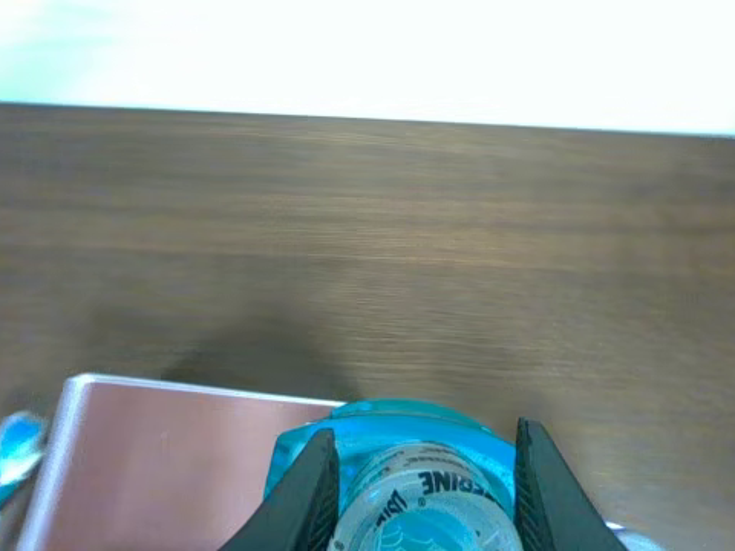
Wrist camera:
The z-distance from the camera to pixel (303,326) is 426 millimeters.
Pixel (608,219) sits 439 millimeters from the camera.
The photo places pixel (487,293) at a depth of 425 millimeters.
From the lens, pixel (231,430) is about 403 millimeters away.
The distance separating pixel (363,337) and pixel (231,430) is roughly 128 millimeters.
